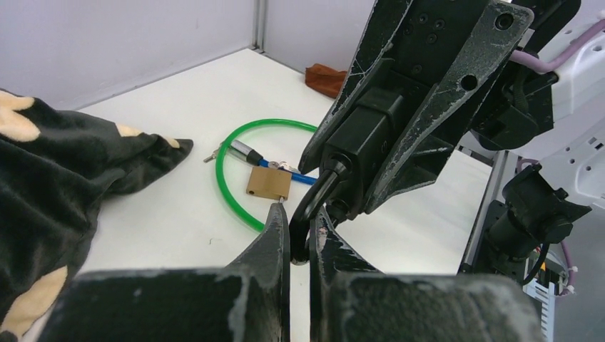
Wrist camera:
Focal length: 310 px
the brass padlock at 270,181 span across:
2.6 inches
